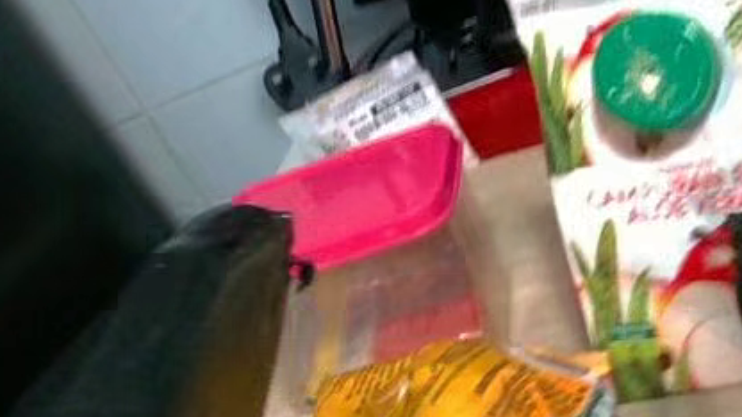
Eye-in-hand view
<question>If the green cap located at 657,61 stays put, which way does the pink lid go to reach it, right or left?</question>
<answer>right</answer>
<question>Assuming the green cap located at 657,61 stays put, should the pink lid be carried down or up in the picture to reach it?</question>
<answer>up</answer>
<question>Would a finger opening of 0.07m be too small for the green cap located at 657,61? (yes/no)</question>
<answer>no</answer>
